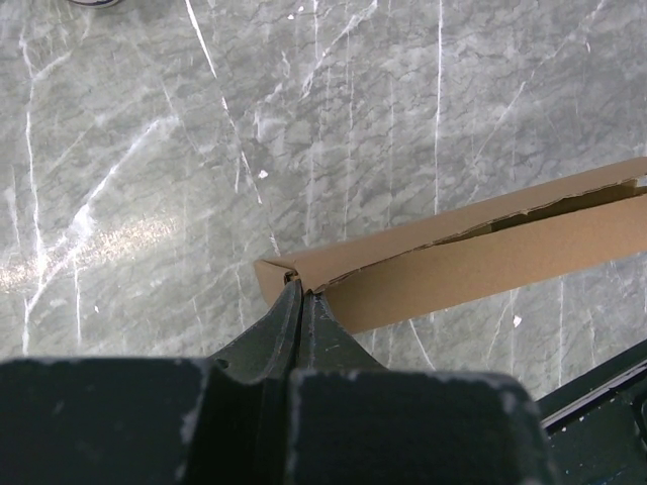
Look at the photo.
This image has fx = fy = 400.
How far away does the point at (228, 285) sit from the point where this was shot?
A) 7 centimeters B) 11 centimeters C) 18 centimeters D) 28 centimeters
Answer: D
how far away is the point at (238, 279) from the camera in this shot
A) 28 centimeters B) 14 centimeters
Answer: A
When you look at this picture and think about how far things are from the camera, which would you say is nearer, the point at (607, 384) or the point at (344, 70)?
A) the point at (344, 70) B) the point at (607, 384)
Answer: A
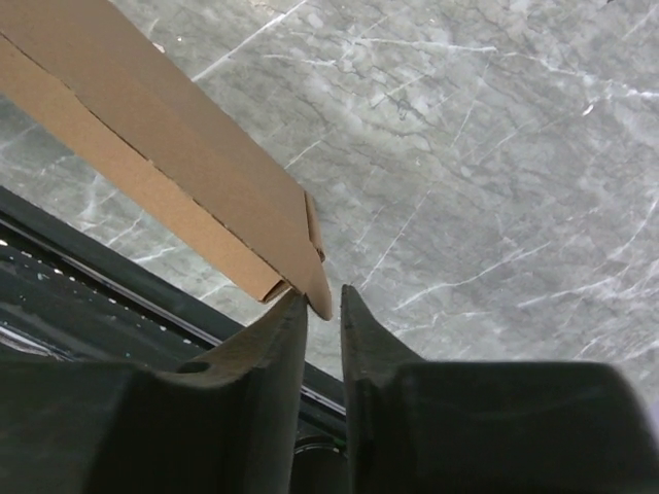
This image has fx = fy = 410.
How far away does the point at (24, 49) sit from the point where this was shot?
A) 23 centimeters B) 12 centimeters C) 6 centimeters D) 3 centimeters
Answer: B
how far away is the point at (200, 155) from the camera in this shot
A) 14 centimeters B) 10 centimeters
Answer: A
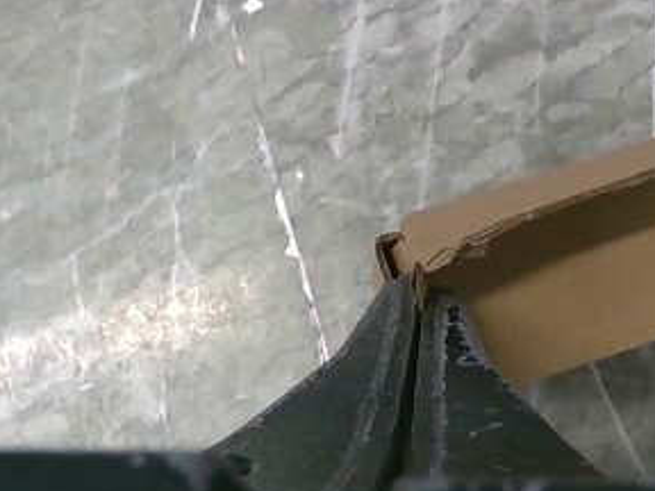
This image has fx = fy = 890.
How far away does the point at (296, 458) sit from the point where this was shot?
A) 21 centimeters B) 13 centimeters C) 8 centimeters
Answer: C
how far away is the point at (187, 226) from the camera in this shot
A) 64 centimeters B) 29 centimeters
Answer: B
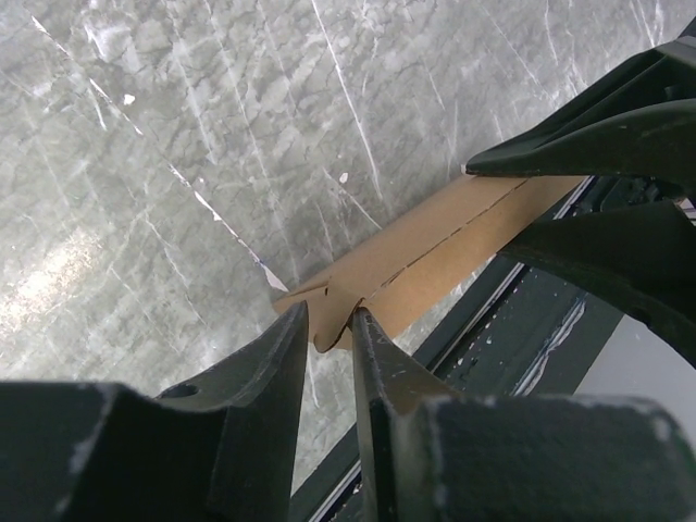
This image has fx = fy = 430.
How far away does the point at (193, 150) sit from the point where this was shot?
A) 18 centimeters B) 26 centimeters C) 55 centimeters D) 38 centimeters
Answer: B
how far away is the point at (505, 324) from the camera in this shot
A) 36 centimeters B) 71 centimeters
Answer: A
